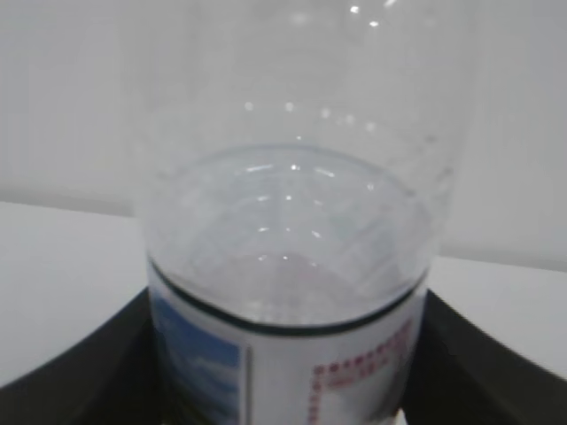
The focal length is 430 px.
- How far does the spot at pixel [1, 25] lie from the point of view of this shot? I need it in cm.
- About 32 centimetres
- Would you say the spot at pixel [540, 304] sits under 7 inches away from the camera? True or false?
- False
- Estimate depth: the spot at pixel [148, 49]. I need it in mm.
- About 319 millimetres
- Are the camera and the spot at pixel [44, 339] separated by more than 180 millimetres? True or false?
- True
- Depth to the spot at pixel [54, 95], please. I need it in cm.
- About 35 centimetres
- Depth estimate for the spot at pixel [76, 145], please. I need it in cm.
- About 37 centimetres
